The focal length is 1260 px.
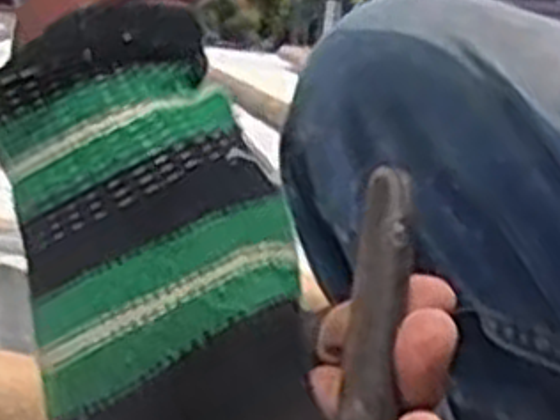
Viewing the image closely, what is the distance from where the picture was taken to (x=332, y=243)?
474 millimetres

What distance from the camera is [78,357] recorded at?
11.16 inches

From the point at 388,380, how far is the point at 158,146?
0.267 ft

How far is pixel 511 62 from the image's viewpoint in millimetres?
446

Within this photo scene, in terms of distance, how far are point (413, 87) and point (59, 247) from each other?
195 millimetres

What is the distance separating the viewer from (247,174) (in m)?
0.30

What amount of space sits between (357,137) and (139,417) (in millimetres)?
199

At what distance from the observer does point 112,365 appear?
282 mm

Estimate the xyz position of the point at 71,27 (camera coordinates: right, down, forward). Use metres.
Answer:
(-0.049, -0.043, 0.295)

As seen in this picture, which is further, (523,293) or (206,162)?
(523,293)

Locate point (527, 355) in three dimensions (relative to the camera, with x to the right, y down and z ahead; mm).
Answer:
(84, 49, 440)

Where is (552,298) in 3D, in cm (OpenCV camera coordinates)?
(9.0, 2.9, 42.7)

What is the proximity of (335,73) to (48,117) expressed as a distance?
18.9 centimetres

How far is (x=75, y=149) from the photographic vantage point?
0.29 m

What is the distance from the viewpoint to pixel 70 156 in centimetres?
29.1

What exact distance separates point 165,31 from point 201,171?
4.7 centimetres

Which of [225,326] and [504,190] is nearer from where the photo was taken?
[225,326]

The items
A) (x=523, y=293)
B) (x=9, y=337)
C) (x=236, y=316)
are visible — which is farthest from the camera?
(x=9, y=337)

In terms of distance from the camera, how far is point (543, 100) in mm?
440

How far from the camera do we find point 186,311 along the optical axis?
0.28 metres

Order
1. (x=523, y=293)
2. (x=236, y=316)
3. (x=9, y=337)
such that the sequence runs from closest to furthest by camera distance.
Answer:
(x=236, y=316)
(x=523, y=293)
(x=9, y=337)

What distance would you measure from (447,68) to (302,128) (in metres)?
0.06

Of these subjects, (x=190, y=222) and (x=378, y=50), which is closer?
(x=190, y=222)
